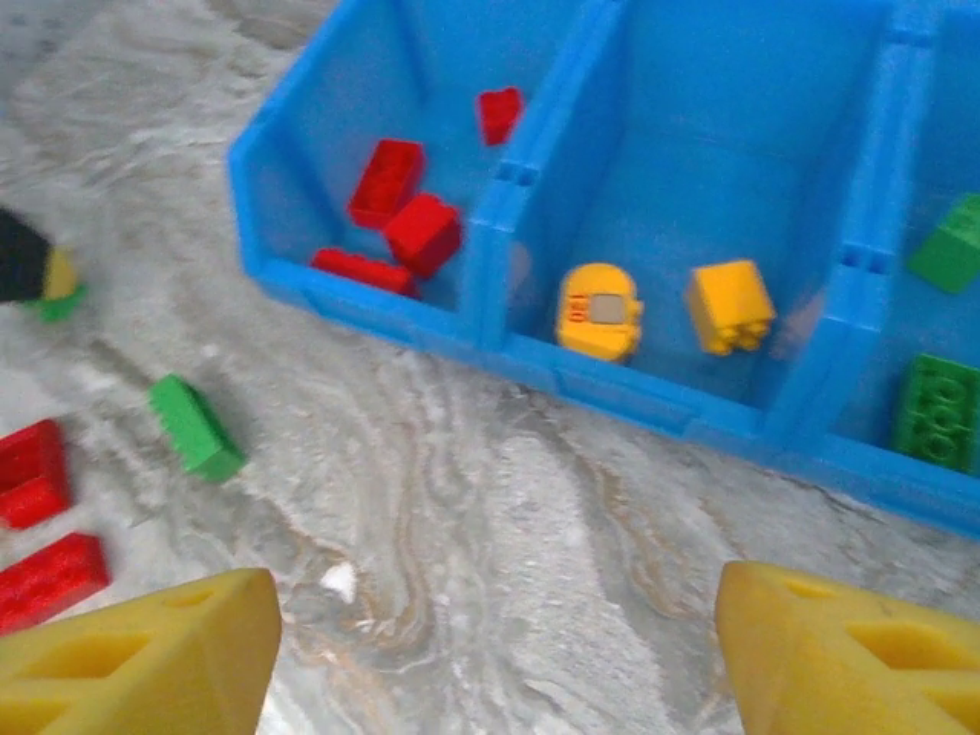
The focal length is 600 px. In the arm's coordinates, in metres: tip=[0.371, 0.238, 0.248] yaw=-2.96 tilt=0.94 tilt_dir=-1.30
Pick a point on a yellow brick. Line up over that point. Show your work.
Yellow brick: at (726, 297)
Spot straight below the gripper: (556, 657)
Error right in the picture ≈ 0.105 m
Error up in the picture ≈ 0.173 m
Picture right, in the arm's axes = (cos(yaw), sin(yaw)) = (cos(-2.96), sin(-2.96)) = (-0.984, -0.181)
Picture up, in the arm's axes = (-sin(yaw), cos(yaw)) = (0.181, -0.984)
Move = error right · picture right + error up · picture up = 0.105 · (-0.984, -0.181) + 0.173 · (0.181, -0.984) = (-0.072, -0.189) m
Goal = tip + move = (0.371, 0.238) + (-0.072, -0.189) = (0.299, 0.049) m
Distance to move = √((-0.072)² + (-0.189)²) = 0.202 m
Lined up already (within 0.02 m)? 0.202 ≥ 0.02, so no
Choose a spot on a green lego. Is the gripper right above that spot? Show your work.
Green lego: at (199, 437)
Spot straight below the gripper: (556, 657)
Error right in the picture ≈ -0.189 m
Error up in the picture ≈ 0.112 m
Picture right, in the arm's axes = (cos(yaw), sin(yaw)) = (cos(-2.96), sin(-2.96)) = (-0.984, -0.181)
Picture up, in the arm's axes = (-sin(yaw), cos(yaw)) = (0.181, -0.984)
Move = error right · picture right + error up · picture up = -0.189 · (-0.984, -0.181) + 0.112 · (0.181, -0.984) = (0.206, -0.076) m
Goal = tip + move = (0.371, 0.238) + (0.206, -0.076) = (0.577, 0.162) m
Distance to move = √(0.206² + (-0.076)²) = 0.220 m
Lined up (within 0.02 m)? 0.220 ≥ 0.02, so no
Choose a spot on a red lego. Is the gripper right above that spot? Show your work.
Red lego: at (392, 175)
Spot straight below the gripper: (556, 657)
Error right in the picture ≈ -0.091 m
Error up in the picture ≈ 0.296 m
Picture right, in the arm's axes = (cos(yaw), sin(yaw)) = (cos(-2.96), sin(-2.96)) = (-0.984, -0.181)
Picture up, in the arm's axes = (-sin(yaw), cos(yaw)) = (0.181, -0.984)
Move = error right · picture right + error up · picture up = -0.091 · (-0.984, -0.181) + 0.296 · (0.181, -0.984) = (0.143, -0.275) m
Goal = tip + move = (0.371, 0.238) + (0.143, -0.275) = (0.514, -0.037) m
Distance to move = √(0.143² + (-0.275)²) = 0.310 m
Lined up (within 0.02 m)? 0.310 ≥ 0.02, so no
